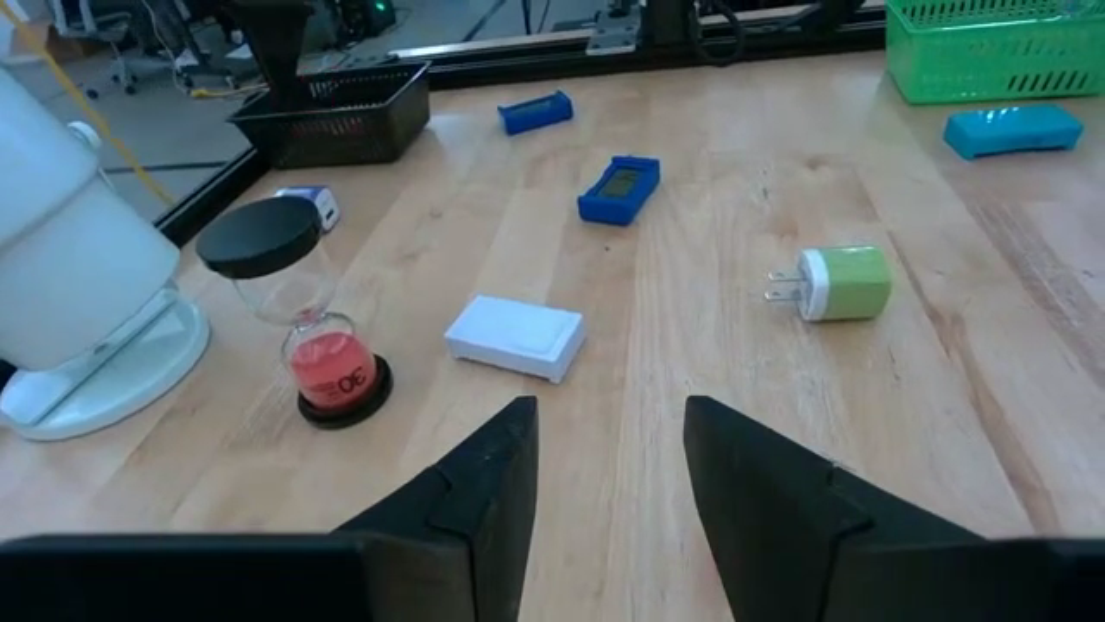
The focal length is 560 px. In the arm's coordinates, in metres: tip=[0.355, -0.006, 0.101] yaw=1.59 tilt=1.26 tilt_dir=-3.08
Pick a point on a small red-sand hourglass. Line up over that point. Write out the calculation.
Small red-sand hourglass: at (259, 247)
Spot straight below the gripper: below the picture
Error right in the picture: about -0.118 m
Error up in the picture: about 0.098 m
Picture right, in the arm's axes = (cos(yaw), sin(yaw)) = (cos(1.59), sin(1.59)) = (-0.019, 1.000)
Picture up, in the arm's axes = (-sin(yaw), cos(yaw)) = (-1.000, -0.019)
Move = error right * picture right + error up * picture up = -0.118 * (-0.019, 1.000) + 0.098 * (-1.000, -0.019) = (-0.096, -0.120) m
New position = tip + move = (0.355, -0.006) + (-0.096, -0.120) = (0.259, -0.126) m
Distance to move = sqrt((-0.096)^2 + (-0.120)^2) = 0.154 m
Lined up before the move (within 0.02 m)? 0.154 >= 0.02, so no
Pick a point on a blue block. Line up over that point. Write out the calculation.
Blue block: at (1022, 128)
Spot straight below the gripper: below the picture
Error right in the picture: about 0.272 m
Error up in the picture: about 0.268 m
Picture right, in the arm's axes = (cos(yaw), sin(yaw)) = (cos(1.59), sin(1.59)) = (-0.019, 1.000)
Picture up, in the arm's axes = (-sin(yaw), cos(yaw)) = (-1.000, -0.019)
Move = error right * picture right + error up * picture up = 0.272 * (-0.019, 1.000) + 0.268 * (-1.000, -0.019) = (-0.273, 0.267) m
New position = tip + move = (0.355, -0.006) + (-0.273, 0.267) = (0.082, 0.261) m
Distance to move = sqrt((-0.273)^2 + 0.267^2) = 0.382 m
Lined up before the move (within 0.02 m)? 0.382 >= 0.02, so no
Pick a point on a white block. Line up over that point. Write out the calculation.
White block: at (515, 336)
Spot straight below the gripper: below the picture
Error right in the picture: about -0.041 m
Error up in the picture: about 0.130 m
Picture right, in the arm's axes = (cos(yaw), sin(yaw)) = (cos(1.59), sin(1.59)) = (-0.019, 1.000)
Picture up, in the arm's axes = (-sin(yaw), cos(yaw)) = (-1.000, -0.019)
Move = error right * picture right + error up * picture up = -0.041 * (-0.019, 1.000) + 0.130 * (-1.000, -0.019) = (-0.129, -0.043) m
New position = tip + move = (0.355, -0.006) + (-0.129, -0.043) = (0.226, -0.049) m
Distance to move = sqrt((-0.129)^2 + (-0.043)^2) = 0.136 m
Lined up before the move (within 0.02 m)? 0.136 >= 0.02, so no
